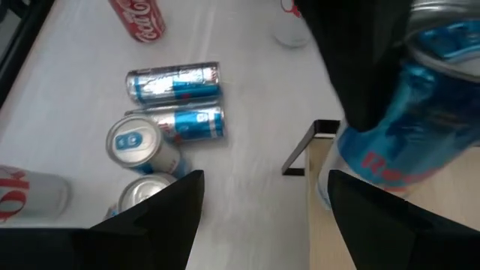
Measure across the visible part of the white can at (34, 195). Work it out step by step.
Physical span ~ 5.8 cm
Opposite edges: (34, 172), (34, 220)
Apparent span = 220 - 172 = 48 px
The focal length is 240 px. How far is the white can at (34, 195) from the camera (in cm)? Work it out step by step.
Distance from the camera = focal length * physical span / apparent span = 240 * 5.8 / 48 = 29.0 cm
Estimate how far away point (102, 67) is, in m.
0.411
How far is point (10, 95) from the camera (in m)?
0.394
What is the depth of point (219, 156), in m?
0.361
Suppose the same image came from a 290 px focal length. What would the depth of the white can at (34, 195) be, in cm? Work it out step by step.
Distance from the camera = focal length * physical span / apparent span = 290 * 5.8 / 48 = 35.0 cm
